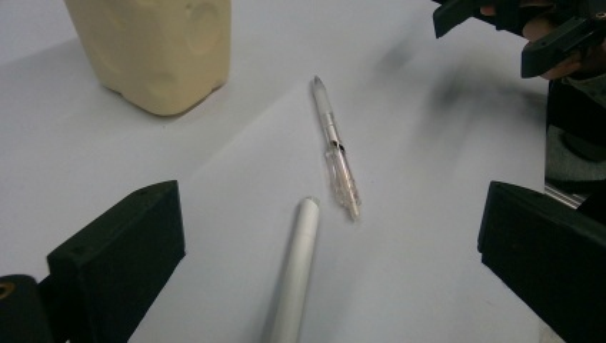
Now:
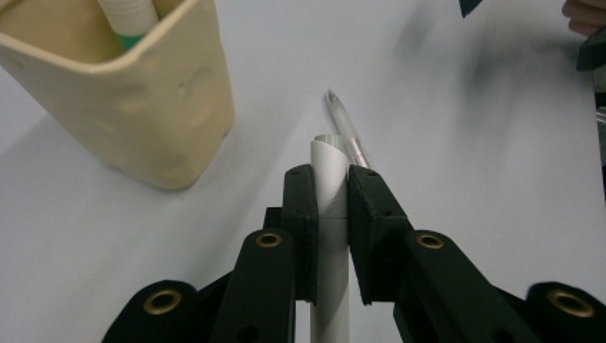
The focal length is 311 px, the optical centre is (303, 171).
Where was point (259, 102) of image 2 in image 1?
[252, 74]
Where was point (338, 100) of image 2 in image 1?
[321, 84]
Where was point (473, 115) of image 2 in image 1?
[437, 123]
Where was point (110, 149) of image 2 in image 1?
[114, 57]
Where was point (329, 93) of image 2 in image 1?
[315, 78]
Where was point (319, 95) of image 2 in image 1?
[306, 81]
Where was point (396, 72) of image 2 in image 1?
[377, 79]
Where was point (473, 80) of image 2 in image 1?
[442, 100]
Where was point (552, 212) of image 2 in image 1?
hidden
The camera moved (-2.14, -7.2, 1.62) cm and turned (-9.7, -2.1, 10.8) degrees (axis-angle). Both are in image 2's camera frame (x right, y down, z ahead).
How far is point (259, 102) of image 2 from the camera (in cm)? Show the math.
Same point in image 1: (252, 74)
Lens distortion: small
Corrected for the turn = (252, 74) rotated by (9.7, 2.1, -10.8) degrees = (237, 25)
Parallax in y = 25 - 102 = -77 px
Pixels from centre = 25 - 171 = -146 px
Depth = (focal length * move down - pixels from centre * move ahead) / parallax = (311 * (-7.2) - (-146) * 1.62) / (-77) = (-2239.2 - (-236.52)) / (-77) = -2002.68 / (-77) = 26.0 cm
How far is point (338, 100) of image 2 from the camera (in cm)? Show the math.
Same point in image 1: (321, 84)
Lens distortion: small
Corrected for the turn = (321, 84) rotated by (9.7, 2.1, -10.8) degrees = (311, 21)
Parallax in y = 21 - 100 = -79 px
Pixels from centre = 21 - 171 = -150 px
Depth = (focal length * move down - pixels from centre * move ahead) / parallax = (311 * (-7.2) - (-150) * 1.62) / (-79) = (-2239.2 - (-243)) / (-79) = -1996.2 / (-79) = 25.3 cm
